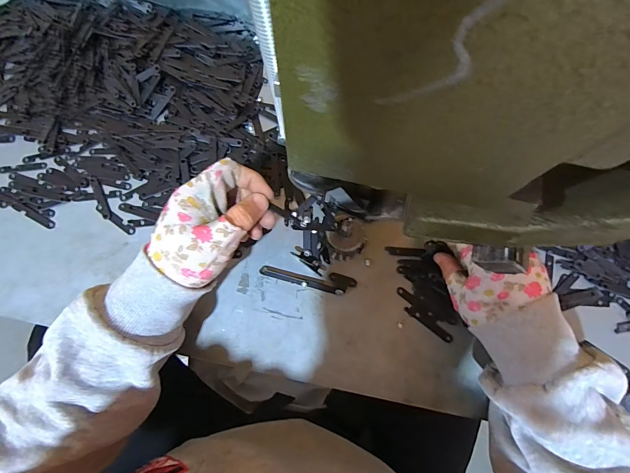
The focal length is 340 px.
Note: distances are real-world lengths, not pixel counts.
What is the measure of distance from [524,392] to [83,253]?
417 millimetres

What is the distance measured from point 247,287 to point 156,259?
120 millimetres

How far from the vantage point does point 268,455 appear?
11.11 inches

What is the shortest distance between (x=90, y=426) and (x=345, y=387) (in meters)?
0.214

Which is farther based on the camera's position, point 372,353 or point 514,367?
point 372,353

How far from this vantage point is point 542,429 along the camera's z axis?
9.50 inches

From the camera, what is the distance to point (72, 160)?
37.5 centimetres

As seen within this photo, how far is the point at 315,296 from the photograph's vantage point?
34.9 centimetres

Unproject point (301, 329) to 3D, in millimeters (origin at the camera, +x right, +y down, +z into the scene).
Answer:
(-14, 94, 342)

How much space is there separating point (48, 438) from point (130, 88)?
34.8 centimetres

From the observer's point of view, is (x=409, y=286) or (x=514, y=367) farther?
(x=409, y=286)

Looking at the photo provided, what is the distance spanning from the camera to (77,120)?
1.253 ft

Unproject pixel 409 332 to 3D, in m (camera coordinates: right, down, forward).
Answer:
(0.095, 0.097, 0.339)

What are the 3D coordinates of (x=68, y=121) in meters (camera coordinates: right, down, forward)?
(-0.279, -0.130, 0.381)

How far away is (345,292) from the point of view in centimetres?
34.9

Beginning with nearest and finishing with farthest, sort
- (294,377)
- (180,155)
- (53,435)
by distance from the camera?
(53,435) → (294,377) → (180,155)

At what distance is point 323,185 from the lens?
6.30 inches

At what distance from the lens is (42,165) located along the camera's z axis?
37.4 centimetres

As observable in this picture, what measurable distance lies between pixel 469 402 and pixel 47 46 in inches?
23.88

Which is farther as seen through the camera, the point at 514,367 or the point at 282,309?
the point at 282,309

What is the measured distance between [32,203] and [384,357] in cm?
40.6

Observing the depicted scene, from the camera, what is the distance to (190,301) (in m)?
0.275

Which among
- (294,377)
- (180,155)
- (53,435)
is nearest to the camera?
(53,435)
